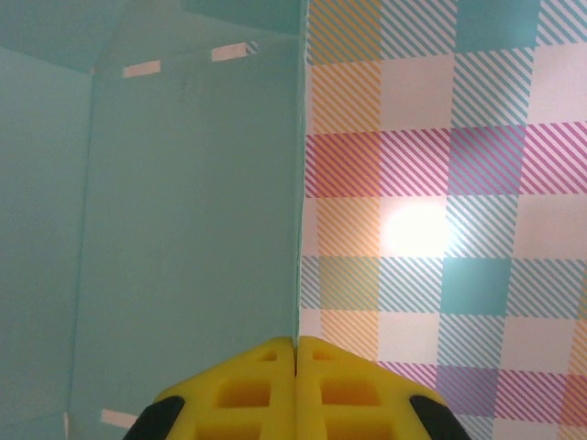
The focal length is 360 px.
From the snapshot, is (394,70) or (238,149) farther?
(394,70)

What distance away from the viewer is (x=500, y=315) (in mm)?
510

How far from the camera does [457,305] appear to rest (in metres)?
0.52

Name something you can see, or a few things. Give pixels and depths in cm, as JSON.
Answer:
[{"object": "paper box", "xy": [183, 228], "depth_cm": 13.3}]

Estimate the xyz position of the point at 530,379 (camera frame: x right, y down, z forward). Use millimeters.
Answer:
(357, 235, 527)

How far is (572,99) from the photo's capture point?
0.43 meters

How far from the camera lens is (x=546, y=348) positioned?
20.11 inches

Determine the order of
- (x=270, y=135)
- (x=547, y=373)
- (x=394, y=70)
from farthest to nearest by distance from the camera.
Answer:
1. (x=547, y=373)
2. (x=394, y=70)
3. (x=270, y=135)

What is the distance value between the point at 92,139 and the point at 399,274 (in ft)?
1.51

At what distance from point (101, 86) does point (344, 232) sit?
0.41 meters

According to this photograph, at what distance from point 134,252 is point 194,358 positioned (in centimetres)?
4.6

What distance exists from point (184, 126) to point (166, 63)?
0.090ft

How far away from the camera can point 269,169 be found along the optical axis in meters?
0.13

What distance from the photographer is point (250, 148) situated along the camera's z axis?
13.1 cm

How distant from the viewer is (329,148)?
49.2 cm

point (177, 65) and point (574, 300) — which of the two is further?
point (574, 300)

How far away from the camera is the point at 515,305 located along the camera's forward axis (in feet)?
1.65

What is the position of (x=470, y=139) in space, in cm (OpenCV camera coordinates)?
(23.1, -10.4, 45.8)
